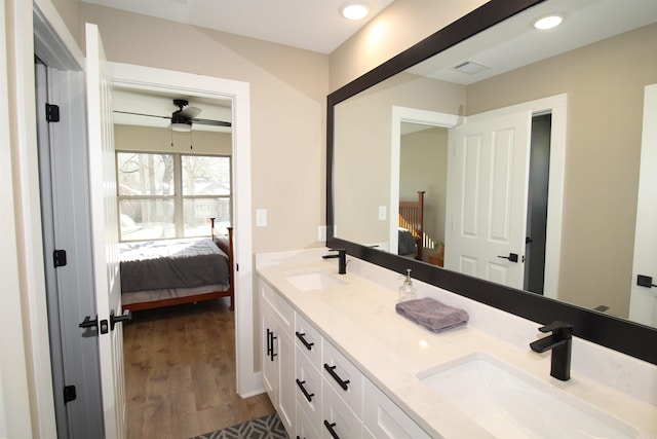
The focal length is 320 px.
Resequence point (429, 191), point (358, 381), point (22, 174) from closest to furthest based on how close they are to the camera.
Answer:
1. point (22, 174)
2. point (358, 381)
3. point (429, 191)

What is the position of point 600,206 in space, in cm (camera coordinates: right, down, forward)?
(83, -4, 98)

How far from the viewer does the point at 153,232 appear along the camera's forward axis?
593cm

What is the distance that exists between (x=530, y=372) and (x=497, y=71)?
1078mm

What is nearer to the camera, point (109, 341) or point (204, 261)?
point (109, 341)

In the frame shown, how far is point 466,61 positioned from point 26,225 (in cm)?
164

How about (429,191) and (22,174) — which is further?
(429,191)

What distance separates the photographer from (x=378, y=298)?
164 centimetres

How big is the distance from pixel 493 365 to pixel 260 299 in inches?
60.6

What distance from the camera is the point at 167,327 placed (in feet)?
11.2

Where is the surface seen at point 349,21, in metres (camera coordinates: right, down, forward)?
(0.12, -1.17, 1.90)

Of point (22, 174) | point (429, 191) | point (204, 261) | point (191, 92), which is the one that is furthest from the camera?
point (204, 261)

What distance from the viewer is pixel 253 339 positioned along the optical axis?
228cm

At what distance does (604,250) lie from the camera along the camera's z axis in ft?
3.21

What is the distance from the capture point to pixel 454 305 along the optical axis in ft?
4.56

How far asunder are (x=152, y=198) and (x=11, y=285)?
18.6ft

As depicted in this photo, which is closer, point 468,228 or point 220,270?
point 468,228

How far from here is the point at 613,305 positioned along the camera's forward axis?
93 centimetres

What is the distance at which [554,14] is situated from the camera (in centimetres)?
106

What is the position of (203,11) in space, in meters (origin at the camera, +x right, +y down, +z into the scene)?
(-0.70, -1.17, 1.81)

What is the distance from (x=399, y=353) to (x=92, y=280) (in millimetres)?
1545

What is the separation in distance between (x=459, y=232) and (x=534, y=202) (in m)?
0.37

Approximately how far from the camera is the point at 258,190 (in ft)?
7.22
